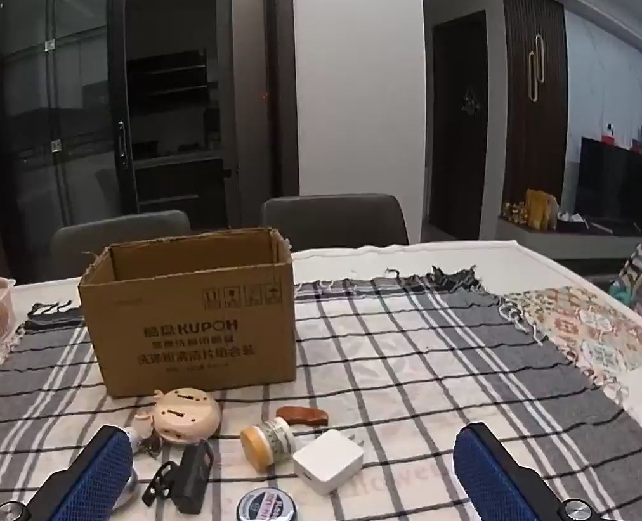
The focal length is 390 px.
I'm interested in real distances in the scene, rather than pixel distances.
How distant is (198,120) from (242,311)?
357.5cm

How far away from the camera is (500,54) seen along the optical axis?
2.498 meters

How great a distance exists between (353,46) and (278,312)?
1504 millimetres

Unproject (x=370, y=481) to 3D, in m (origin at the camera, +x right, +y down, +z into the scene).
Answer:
(0.048, 0.197, 0.311)

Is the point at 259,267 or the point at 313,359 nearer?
the point at 259,267

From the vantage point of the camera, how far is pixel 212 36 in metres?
3.158

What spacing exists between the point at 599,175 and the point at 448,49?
1.795m

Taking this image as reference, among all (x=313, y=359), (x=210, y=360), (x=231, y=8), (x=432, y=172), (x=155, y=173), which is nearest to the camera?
(x=210, y=360)

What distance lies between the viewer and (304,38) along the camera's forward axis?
1.469 metres

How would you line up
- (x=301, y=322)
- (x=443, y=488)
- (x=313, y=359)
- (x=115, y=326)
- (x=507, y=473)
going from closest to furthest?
(x=507, y=473)
(x=443, y=488)
(x=115, y=326)
(x=313, y=359)
(x=301, y=322)

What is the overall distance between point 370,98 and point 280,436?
1.586 m

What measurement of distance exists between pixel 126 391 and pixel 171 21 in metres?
3.744

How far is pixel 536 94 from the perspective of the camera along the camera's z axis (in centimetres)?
246.8

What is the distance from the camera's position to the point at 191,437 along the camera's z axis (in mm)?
331

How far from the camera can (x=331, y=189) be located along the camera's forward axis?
5.634ft

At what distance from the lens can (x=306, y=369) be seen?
475mm

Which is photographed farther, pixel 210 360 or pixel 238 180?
pixel 238 180

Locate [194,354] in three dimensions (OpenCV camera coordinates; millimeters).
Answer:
(-138, 101, 403)

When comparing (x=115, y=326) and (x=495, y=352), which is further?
(x=495, y=352)

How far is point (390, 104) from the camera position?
164.4 cm

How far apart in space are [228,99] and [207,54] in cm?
202.1

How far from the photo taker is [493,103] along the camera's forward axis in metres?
2.761

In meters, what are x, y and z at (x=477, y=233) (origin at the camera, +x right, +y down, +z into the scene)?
(1.352, -0.262, 3.205)
